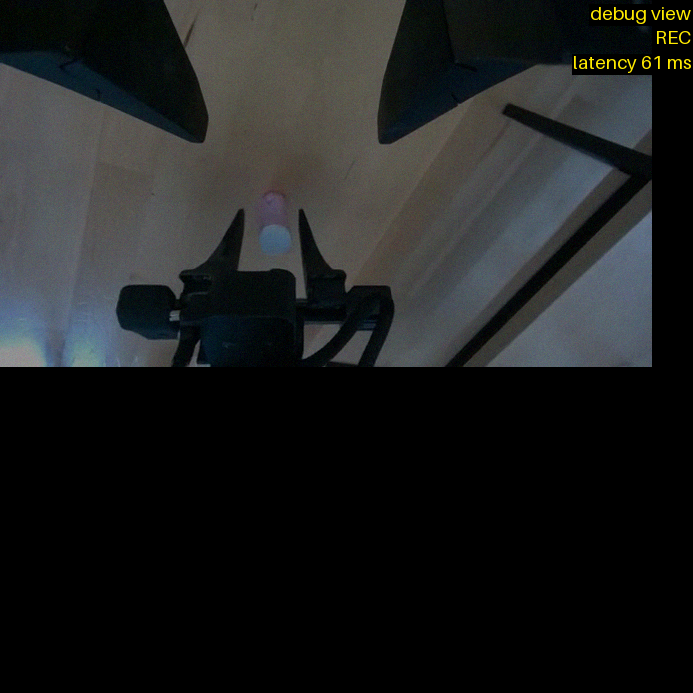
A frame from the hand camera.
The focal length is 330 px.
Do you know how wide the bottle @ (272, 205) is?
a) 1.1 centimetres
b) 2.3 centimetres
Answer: b
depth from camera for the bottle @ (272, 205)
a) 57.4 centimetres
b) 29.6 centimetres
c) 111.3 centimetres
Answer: b
